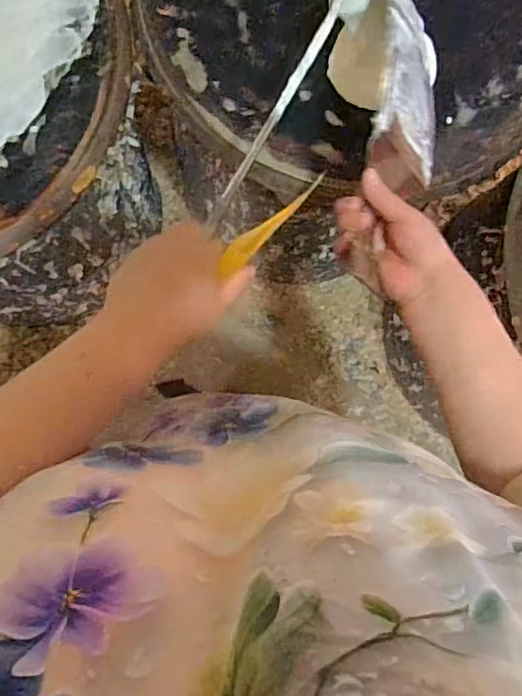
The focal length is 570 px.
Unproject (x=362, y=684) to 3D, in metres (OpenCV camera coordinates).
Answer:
(0.033, 0.108, 0.194)

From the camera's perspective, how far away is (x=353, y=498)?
0.274m

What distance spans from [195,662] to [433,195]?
631mm

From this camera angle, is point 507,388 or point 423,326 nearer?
point 507,388

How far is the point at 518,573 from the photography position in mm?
231

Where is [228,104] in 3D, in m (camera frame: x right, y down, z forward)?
(-0.040, -0.301, 0.682)

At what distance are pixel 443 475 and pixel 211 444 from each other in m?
0.141

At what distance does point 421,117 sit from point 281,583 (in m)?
0.446

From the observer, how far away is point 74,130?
67.2 cm

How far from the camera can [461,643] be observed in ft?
0.669

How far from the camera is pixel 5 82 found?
668 millimetres

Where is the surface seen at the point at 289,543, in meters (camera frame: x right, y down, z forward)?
(0.012, 0.082, 0.249)

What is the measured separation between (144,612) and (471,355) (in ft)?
1.073

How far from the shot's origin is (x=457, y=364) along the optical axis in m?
0.457

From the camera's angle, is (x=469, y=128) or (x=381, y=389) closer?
(x=469, y=128)

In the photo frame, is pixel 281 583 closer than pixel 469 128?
Yes

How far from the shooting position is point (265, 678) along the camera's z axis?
19.3cm

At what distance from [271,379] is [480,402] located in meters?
0.982

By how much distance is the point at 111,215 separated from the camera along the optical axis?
92.9cm

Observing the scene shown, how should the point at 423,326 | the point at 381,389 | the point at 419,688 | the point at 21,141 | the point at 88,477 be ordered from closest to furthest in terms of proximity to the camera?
the point at 419,688 < the point at 88,477 < the point at 423,326 < the point at 21,141 < the point at 381,389

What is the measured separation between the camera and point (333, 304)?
1.395m

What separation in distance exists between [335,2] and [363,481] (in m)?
0.430

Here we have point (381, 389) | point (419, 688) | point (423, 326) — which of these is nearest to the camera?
point (419, 688)
